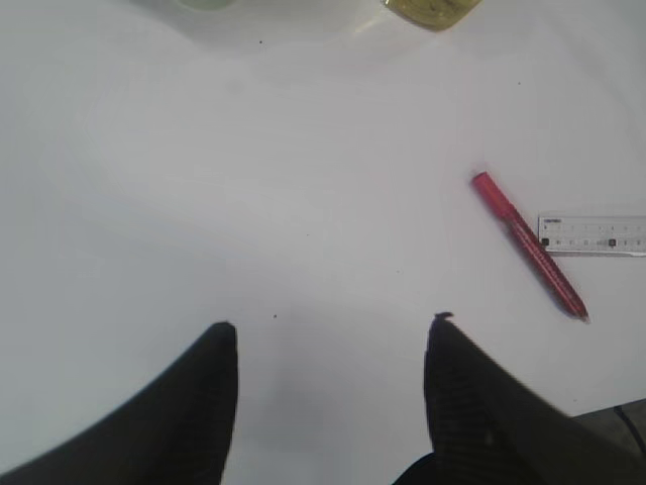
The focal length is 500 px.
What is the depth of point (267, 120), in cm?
31.8
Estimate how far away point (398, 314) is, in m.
0.333
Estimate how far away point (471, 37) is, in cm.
34.5
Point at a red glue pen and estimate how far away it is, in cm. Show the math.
Position in the image: (530, 246)
Endpoints: (477, 175), (583, 319)
Span in the image = sqrt((583 - 477)^2 + (319 - 175)^2) = 179 px
Real span ≈ 12.8 cm
Depth = focal length * real span / span in the image = 500 * 12.8 / 179 = 35.8 cm
